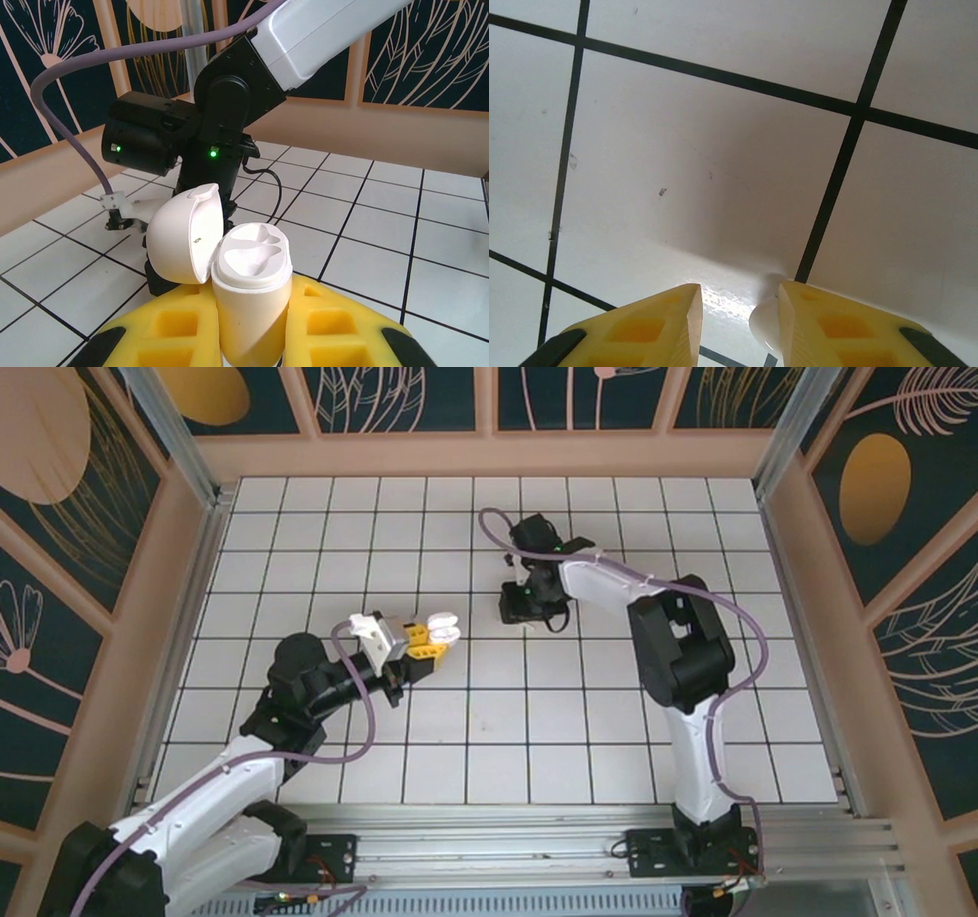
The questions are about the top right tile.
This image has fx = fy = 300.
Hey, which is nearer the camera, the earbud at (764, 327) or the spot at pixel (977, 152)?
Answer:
Going with the spot at pixel (977, 152).
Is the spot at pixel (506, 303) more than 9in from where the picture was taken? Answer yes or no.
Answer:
no
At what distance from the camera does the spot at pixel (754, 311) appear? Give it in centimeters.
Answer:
Estimated at 10.7cm.
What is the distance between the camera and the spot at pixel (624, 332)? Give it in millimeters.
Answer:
About 69mm from the camera.
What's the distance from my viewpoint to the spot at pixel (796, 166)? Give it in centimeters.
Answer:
Estimated at 9.6cm.
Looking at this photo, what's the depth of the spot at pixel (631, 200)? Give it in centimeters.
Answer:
The camera is 11.4cm from the spot at pixel (631, 200).
